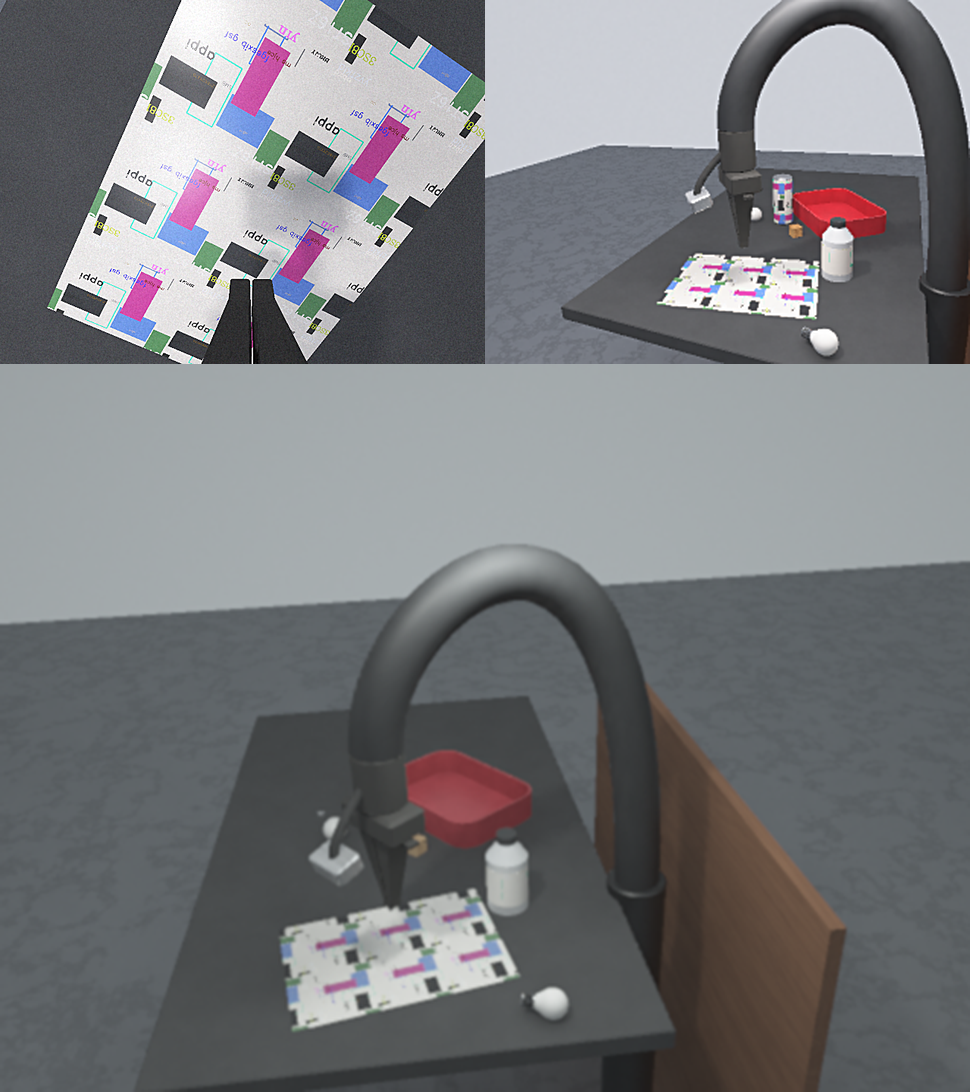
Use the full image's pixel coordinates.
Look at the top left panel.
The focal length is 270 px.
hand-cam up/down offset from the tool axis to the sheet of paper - Up by 1.4 inches.
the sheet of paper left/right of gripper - Right.
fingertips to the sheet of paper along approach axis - 3.3 inches.
